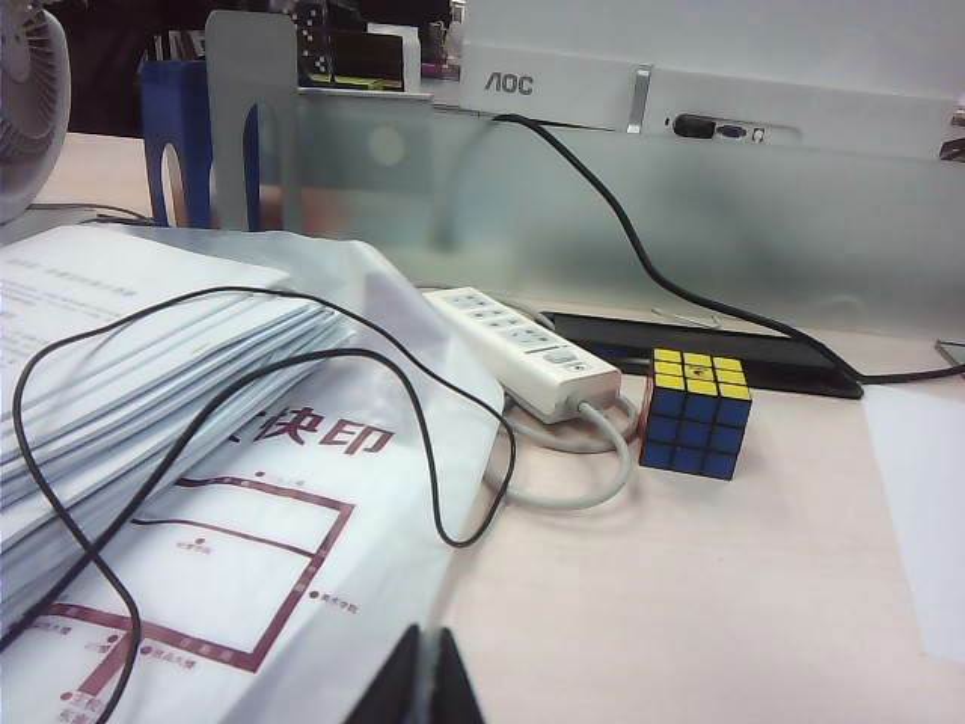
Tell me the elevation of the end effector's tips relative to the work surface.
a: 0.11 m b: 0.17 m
b
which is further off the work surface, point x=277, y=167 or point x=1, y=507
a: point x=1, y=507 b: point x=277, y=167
b
